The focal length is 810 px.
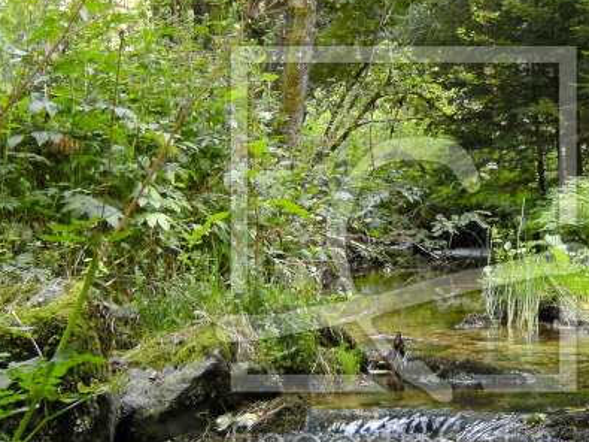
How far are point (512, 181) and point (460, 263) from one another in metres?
2.47

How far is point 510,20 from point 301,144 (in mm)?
7044

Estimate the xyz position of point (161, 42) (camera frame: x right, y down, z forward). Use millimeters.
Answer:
(-876, -1197, 5678)

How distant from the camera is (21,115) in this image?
4500mm

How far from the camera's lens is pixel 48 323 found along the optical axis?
3.59m

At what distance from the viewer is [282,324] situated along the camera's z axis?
4.92m

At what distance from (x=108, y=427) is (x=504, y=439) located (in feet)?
6.22

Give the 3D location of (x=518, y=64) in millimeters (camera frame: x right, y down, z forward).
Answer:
(3503, -2448, 12423)

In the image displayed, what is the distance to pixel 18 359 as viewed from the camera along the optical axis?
351 centimetres

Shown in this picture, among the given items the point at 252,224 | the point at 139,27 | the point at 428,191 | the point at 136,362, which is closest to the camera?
the point at 136,362

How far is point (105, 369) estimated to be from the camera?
12.2ft

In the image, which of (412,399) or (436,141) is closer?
(412,399)

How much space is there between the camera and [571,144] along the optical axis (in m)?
12.7

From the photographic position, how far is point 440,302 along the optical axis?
8.91 meters

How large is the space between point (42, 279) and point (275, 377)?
1.42 metres

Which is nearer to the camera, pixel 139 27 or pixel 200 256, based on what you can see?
pixel 200 256

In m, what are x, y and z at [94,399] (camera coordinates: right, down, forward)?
(-0.85, 0.77, 3.59)

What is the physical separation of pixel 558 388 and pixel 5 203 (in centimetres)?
329

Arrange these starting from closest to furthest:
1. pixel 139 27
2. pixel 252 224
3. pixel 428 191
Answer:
pixel 252 224 < pixel 139 27 < pixel 428 191

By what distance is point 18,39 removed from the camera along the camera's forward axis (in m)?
4.68

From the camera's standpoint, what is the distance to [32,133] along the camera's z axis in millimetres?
4372

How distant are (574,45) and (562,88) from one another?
27.0 inches

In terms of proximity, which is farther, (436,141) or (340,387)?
(436,141)
